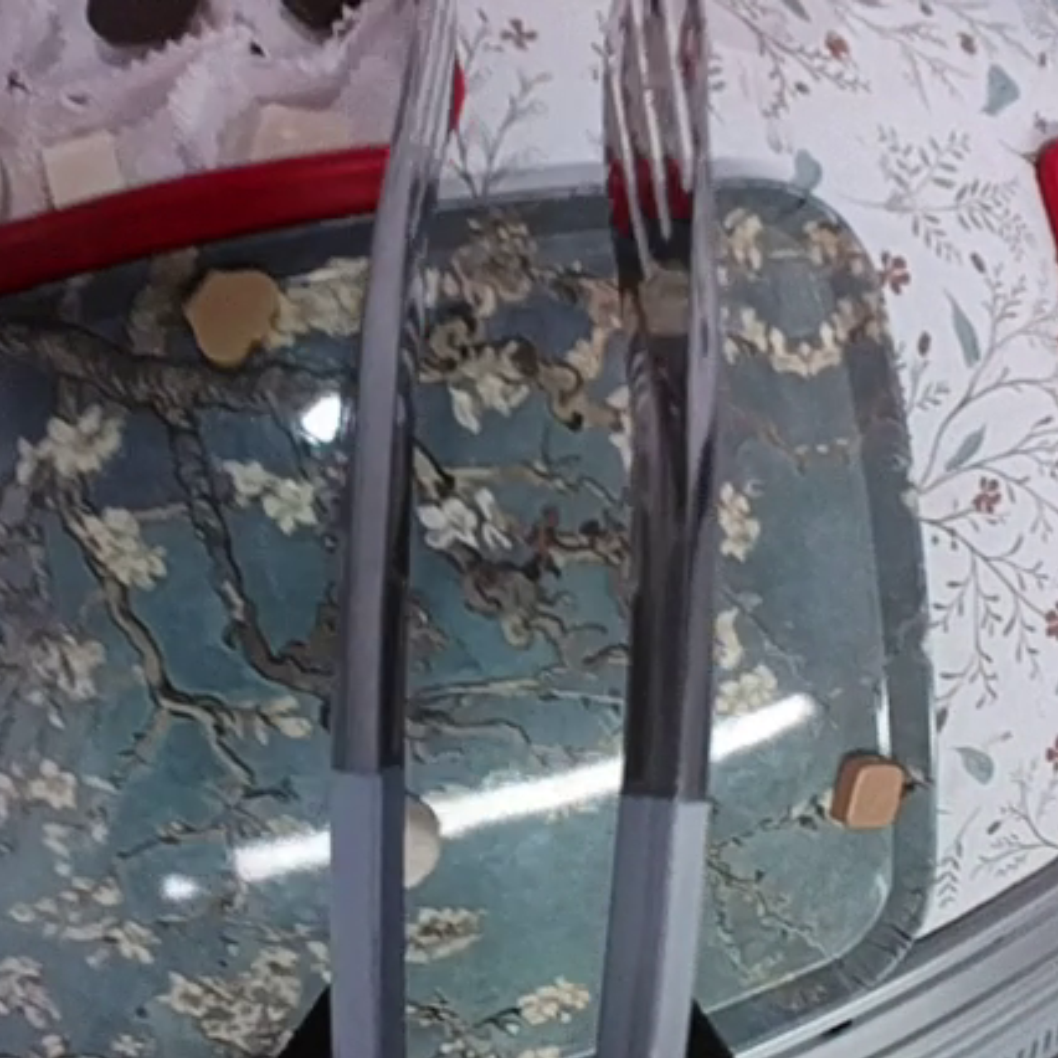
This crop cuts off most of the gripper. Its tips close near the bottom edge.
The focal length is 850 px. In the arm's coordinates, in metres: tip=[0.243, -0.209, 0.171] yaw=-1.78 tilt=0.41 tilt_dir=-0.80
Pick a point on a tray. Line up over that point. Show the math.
Tray: at (21, 870)
Going straight down, the gripper lands at: (379, 697)
Gap right in the picture ≈ -0.121 m
Gap up in the picture ≈ -0.053 m
Picture right, in the arm's axes = (cos(yaw), sin(yaw)) = (cos(-1.78), sin(-1.78)) = (-0.208, -0.978)
Picture up, in the arm's axes = (-sin(yaw), cos(yaw)) = (0.978, -0.208)
Move = gap right * picture right + gap up * picture up = -0.121 * (-0.208, -0.978) + (-0.053) * (0.978, -0.208) = (-0.027, 0.129) m
Target = tip + move = (0.243, -0.209) + (-0.027, 0.129) = (0.216, -0.080) m
Distance to move = sqrt((-0.027)^2 + 0.129^2) = 0.132 m
Lined up before moving (within 0.02 m)? 0.132 >= 0.02, so no
